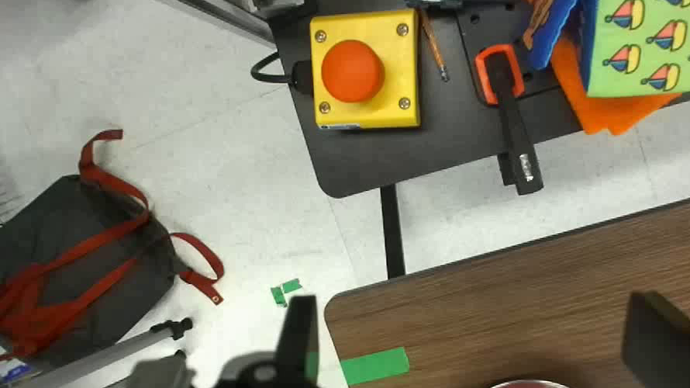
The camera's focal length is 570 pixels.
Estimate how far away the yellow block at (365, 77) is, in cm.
45.1
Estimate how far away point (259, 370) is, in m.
0.114
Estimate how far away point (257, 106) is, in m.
1.193
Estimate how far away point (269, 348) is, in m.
1.313
